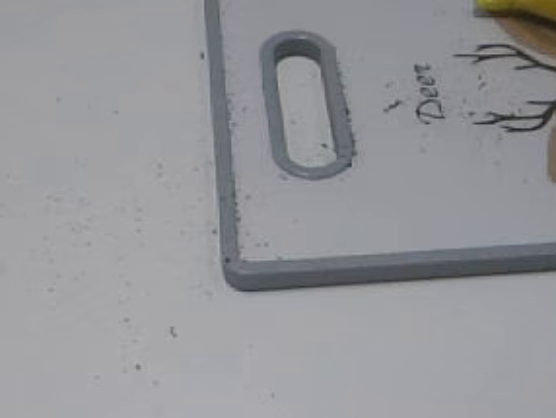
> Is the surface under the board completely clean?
No, it has dark specks.
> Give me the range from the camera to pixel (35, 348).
Roughly 0.401m.
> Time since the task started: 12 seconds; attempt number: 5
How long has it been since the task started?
It has been 12 seconds since the task started.
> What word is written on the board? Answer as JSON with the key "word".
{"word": "Deer"}
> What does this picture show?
A pale board with a grey rim, a handle slot, the word "Deer" and dark antler-like drawings lies on a white surface scattered with dark specks, with part of a yellow object at the top right.
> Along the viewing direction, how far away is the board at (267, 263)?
Roughly 0.422m.
